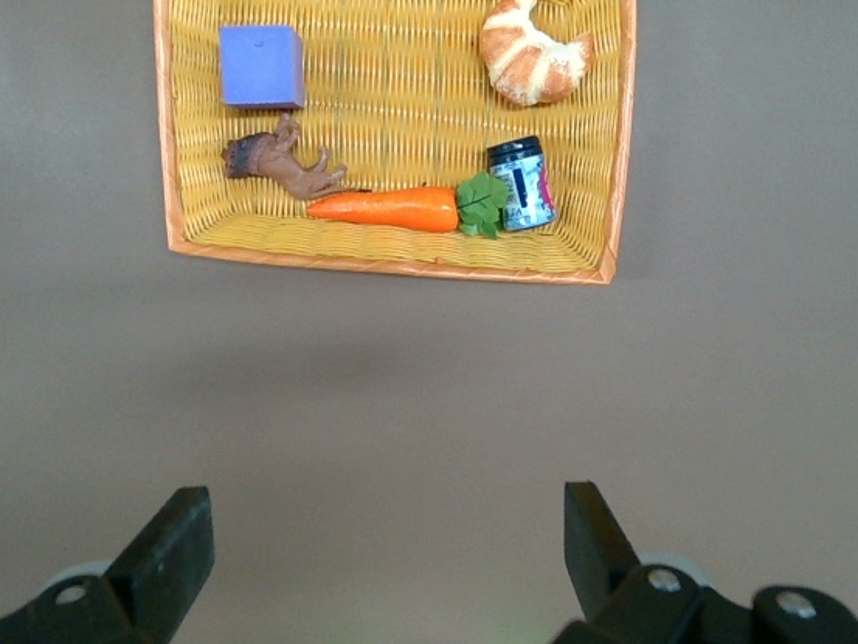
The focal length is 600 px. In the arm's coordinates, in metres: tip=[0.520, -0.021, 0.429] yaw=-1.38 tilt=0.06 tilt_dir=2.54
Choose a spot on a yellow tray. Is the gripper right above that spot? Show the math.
Yellow tray: pixel (396, 231)
Spot straight below the gripper: (431, 276)
Offset right in the image: about -0.034 m
Offset up in the image: about 0.036 m
Image right, in the arm's axes = (cos(yaw), sin(yaw)) = (cos(-1.38), sin(-1.38)) = (0.190, -0.982)
Image up, in the arm's axes = (-sin(yaw), cos(yaw)) = (0.982, 0.190)
Move = offset right * image right + offset up * image up = -0.034 * (0.190, -0.982) + 0.036 * (0.982, 0.190) = (0.029, 0.040) m
New position = tip + move = (0.520, -0.021) + (0.029, 0.040) = (0.549, 0.019) m
Distance to move = sqrt(0.029^2 + 0.040^2) = 0.049 m
Lined up (within 0.02 m)? 0.049 >= 0.02, so no
